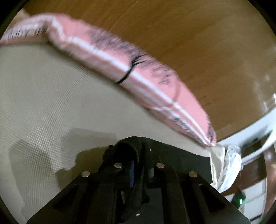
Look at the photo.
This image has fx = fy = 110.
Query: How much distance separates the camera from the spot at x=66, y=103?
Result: 152 mm.
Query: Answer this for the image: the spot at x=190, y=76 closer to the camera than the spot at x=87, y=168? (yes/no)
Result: No.
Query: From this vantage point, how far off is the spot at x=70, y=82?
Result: 168 mm.
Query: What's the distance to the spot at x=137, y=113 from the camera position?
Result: 265 mm.
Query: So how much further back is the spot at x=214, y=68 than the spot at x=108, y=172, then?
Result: 257 mm.
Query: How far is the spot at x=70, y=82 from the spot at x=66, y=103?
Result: 47 mm.
